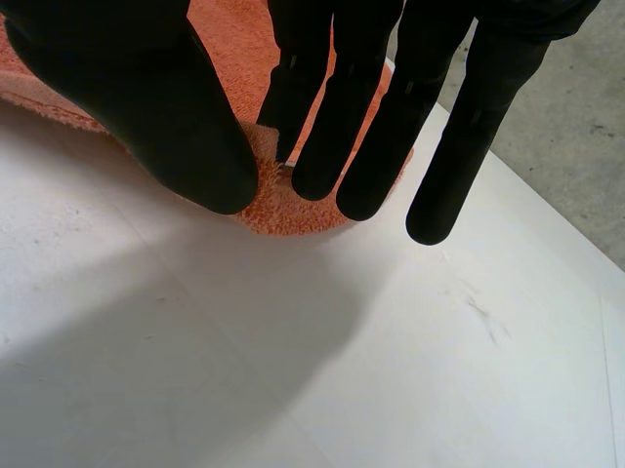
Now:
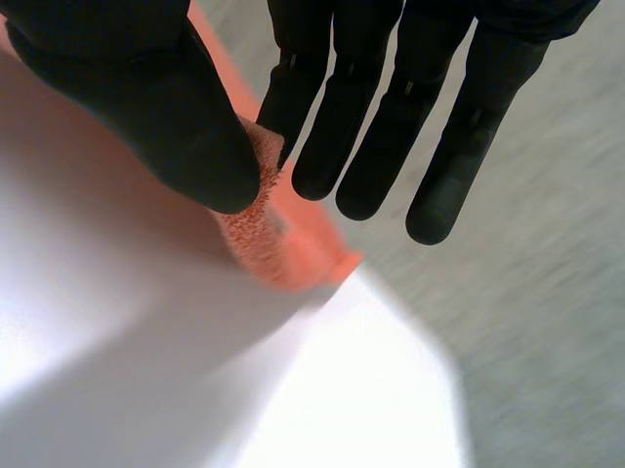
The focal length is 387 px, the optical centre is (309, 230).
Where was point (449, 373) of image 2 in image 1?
out of view
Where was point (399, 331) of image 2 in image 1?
[597, 264]
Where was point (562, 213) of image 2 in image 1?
out of view
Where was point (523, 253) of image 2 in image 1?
out of view
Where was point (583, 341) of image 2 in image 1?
out of view
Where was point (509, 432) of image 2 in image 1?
out of view
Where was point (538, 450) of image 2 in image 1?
out of view
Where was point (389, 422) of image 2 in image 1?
[613, 351]
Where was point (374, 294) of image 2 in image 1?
[563, 225]
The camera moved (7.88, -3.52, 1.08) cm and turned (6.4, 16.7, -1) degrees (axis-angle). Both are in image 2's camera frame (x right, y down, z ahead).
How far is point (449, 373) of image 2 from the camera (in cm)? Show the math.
Same point in image 1: out of view, so can't triangulate
Estimated depth ~ 55.6 cm
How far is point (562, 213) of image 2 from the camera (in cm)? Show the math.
Same point in image 1: out of view, so can't triangulate
Estimated depth ~ 52.4 cm
